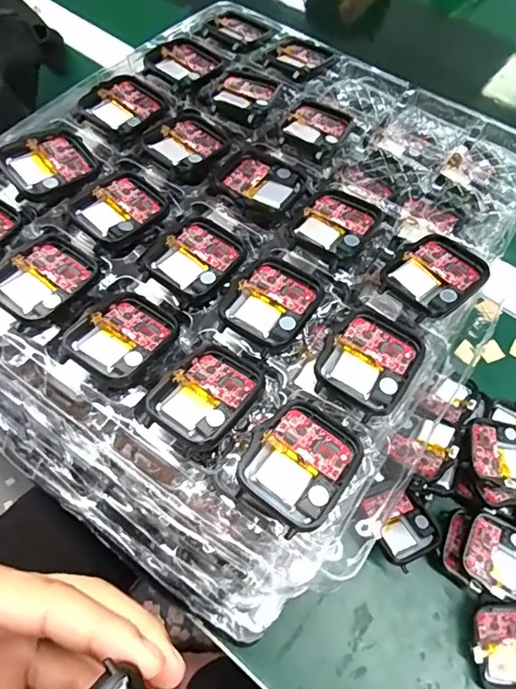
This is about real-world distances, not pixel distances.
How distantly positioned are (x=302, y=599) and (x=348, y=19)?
4.664ft

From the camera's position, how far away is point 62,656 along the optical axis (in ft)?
0.65

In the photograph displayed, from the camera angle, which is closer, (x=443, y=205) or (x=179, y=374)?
(x=179, y=374)

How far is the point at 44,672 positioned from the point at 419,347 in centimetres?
20.6

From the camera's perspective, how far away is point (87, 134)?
0.28m

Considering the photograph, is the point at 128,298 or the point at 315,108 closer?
the point at 128,298

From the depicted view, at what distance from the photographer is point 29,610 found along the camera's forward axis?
0.573 feet

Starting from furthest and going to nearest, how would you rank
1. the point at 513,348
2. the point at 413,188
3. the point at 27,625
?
the point at 513,348 > the point at 413,188 > the point at 27,625

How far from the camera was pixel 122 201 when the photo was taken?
0.24m

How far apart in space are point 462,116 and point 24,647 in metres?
0.37

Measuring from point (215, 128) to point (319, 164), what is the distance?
6.5 cm

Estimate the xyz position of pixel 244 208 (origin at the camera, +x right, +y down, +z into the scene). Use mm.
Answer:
(-7, -69, 240)

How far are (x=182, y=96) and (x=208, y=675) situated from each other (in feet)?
2.54

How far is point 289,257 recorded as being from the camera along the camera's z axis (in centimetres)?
23.0

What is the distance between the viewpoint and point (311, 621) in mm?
267

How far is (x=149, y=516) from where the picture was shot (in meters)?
0.23

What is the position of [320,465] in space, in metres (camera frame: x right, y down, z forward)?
(0.024, 0.046, 0.182)

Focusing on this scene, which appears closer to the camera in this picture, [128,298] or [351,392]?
[351,392]

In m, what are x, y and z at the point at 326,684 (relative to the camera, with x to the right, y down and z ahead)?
(0.036, 0.181, 0.255)

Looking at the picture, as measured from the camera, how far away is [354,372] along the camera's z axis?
202mm

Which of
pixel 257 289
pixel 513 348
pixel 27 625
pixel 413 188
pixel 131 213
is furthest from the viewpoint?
pixel 513 348

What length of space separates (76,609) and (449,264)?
215 mm

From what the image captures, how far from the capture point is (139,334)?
0.701 feet
